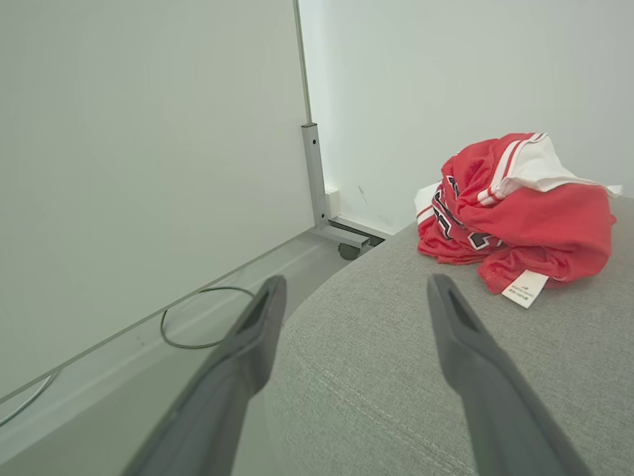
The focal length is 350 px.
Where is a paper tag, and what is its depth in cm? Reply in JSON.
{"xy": [523, 290], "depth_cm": 29.9}
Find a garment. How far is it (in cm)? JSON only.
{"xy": [517, 218], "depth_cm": 29.9}
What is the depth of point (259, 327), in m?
0.09
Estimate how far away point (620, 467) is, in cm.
19.2
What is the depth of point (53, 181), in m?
0.54
